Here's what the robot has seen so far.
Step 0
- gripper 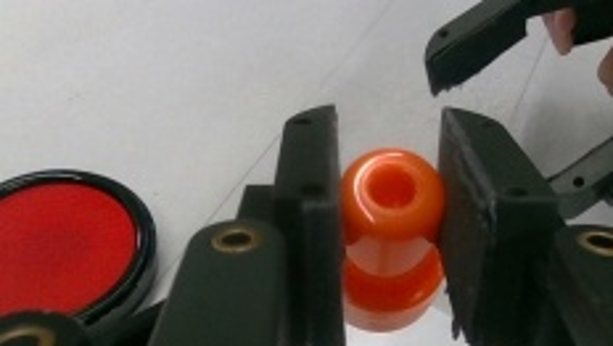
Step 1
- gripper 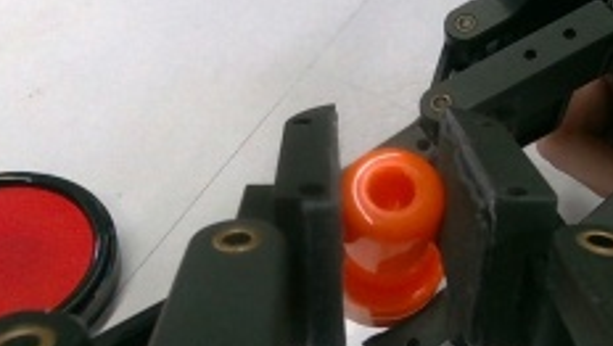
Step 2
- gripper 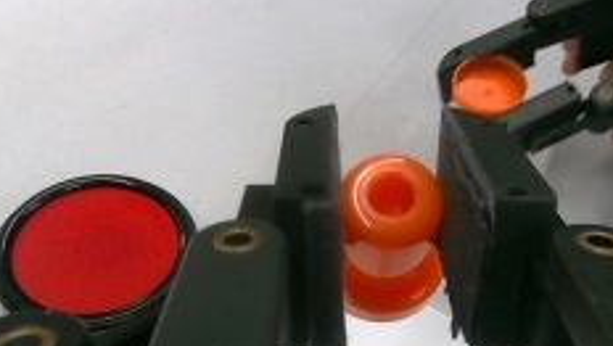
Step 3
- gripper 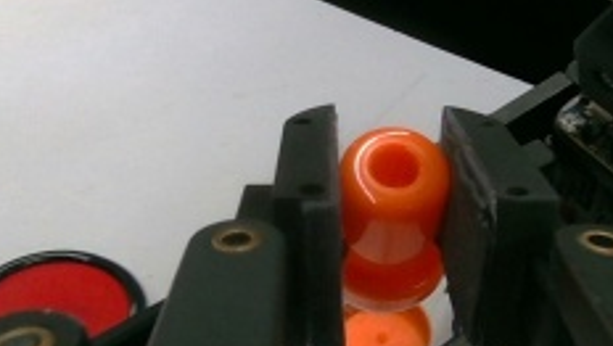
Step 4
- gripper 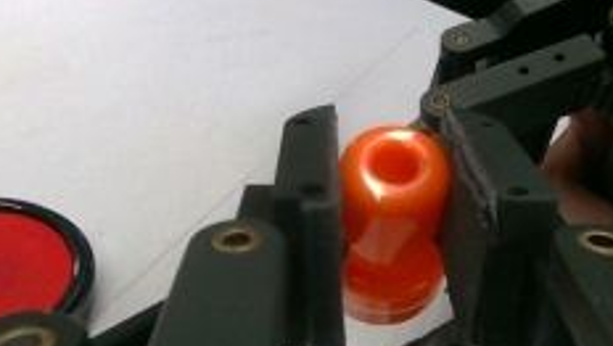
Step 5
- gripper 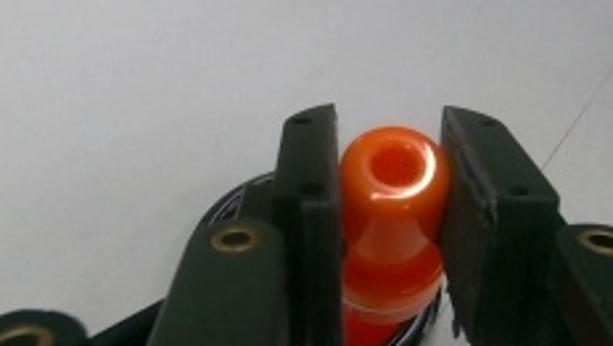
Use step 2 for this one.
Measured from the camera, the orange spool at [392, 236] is four inches away.
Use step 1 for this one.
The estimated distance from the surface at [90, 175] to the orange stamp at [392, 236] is six inches.
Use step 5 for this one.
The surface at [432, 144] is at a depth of four inches.
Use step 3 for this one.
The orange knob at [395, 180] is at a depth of four inches.
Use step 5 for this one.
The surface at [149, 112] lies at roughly eight inches from the camera.
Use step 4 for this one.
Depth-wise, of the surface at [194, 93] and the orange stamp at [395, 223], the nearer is the orange stamp at [395, 223].
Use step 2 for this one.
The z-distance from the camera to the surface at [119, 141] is ten inches.
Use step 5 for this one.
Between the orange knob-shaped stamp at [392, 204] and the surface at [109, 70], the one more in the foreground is the orange knob-shaped stamp at [392, 204].
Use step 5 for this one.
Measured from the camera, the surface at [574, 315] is three inches away.
